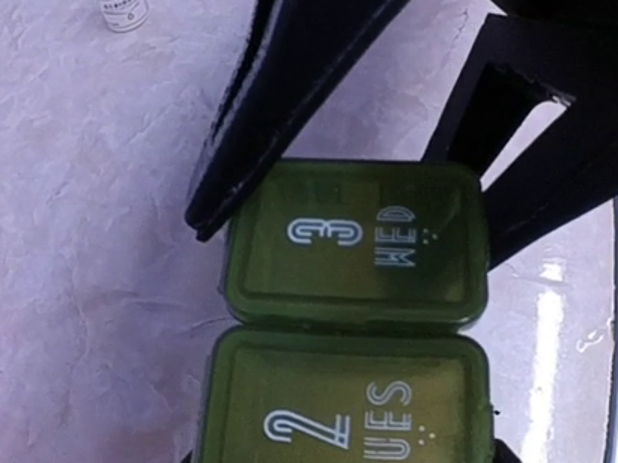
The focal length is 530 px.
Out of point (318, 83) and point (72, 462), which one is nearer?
point (318, 83)

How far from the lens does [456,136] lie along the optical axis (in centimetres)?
11.6

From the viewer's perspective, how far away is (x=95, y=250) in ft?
0.891

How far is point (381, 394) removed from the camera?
69 millimetres

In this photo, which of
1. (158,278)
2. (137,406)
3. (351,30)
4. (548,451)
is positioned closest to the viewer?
(351,30)

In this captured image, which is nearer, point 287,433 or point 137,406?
point 287,433

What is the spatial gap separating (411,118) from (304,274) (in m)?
0.235

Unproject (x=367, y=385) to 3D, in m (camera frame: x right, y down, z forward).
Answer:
(0.008, 0.021, 0.070)

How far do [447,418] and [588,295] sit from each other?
206 millimetres

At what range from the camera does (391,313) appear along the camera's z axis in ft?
0.247

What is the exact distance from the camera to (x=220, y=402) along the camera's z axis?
71 mm

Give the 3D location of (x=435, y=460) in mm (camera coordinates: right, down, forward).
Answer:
(16, 30, 65)

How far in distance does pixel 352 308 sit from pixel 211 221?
27 millimetres

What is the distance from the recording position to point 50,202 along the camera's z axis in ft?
0.950

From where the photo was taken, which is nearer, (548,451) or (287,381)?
(287,381)

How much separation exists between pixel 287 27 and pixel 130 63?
0.309 m

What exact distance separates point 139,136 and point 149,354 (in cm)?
13.4

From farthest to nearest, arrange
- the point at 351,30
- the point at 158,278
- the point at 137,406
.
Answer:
the point at 158,278
the point at 137,406
the point at 351,30

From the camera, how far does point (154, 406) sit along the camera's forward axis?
23.1 centimetres

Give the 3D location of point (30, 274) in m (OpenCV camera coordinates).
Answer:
(-0.155, 0.025, 0.268)

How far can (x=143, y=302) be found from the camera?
0.256 meters

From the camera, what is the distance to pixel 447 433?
0.066m

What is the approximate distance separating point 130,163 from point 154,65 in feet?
0.262
